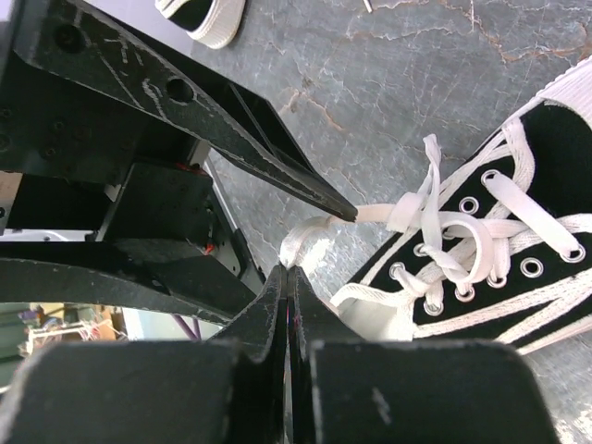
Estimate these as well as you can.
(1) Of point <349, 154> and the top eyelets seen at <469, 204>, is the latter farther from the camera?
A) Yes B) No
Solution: B) No
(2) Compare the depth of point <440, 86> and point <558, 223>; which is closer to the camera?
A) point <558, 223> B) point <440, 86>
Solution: A) point <558, 223>
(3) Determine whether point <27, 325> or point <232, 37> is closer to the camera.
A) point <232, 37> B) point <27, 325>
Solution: A) point <232, 37>
